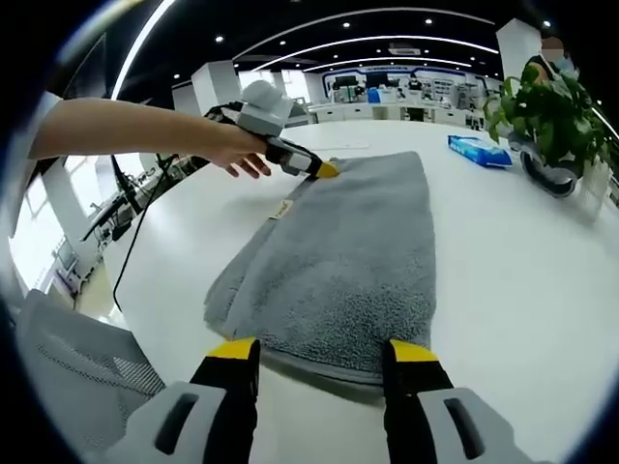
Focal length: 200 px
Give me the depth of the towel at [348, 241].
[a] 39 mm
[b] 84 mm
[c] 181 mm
[c]
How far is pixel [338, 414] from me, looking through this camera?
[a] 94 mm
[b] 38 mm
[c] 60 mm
[a]
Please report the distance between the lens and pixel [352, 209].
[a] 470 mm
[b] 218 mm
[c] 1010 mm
[b]
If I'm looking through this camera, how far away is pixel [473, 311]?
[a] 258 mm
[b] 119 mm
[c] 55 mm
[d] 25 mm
[b]
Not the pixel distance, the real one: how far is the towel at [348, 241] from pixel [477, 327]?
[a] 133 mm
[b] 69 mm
[a]
